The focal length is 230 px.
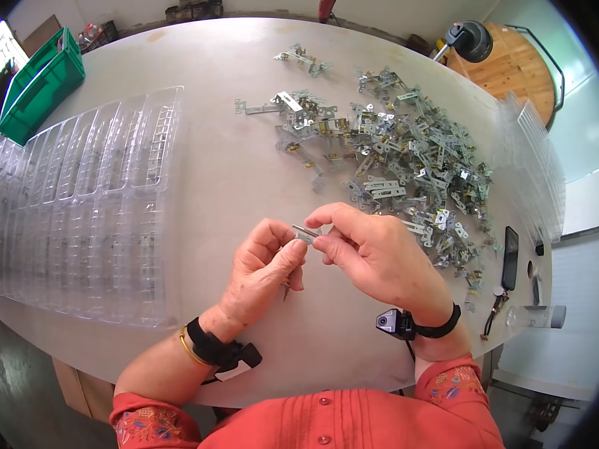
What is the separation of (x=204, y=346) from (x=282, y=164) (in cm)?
28.9

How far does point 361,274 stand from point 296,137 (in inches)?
9.77

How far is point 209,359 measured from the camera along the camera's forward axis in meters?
0.23

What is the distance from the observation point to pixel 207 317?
0.806 feet

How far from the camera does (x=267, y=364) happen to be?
287 mm

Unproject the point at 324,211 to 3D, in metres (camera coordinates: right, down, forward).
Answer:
(0.025, -0.013, 0.228)

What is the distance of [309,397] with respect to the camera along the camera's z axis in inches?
9.17

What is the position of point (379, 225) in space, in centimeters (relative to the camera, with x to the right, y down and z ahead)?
(7.0, 0.1, 19.5)

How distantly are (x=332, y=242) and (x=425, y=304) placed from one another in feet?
0.38

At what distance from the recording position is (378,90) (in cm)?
43.0

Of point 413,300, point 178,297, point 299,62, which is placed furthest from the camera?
point 299,62

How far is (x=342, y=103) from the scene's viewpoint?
1.357 ft

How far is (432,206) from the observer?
0.37 metres

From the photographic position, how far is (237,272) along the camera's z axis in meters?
0.25

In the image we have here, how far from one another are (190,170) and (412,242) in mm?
335

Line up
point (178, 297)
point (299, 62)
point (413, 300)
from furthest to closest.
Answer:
point (299, 62) → point (178, 297) → point (413, 300)

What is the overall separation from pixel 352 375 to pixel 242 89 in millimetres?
550

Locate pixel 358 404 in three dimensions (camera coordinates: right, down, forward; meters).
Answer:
(0.075, 0.213, 0.206)

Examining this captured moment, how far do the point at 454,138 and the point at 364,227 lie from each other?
0.39 m

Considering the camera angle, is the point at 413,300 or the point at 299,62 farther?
the point at 299,62

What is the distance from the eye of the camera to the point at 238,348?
0.869 feet
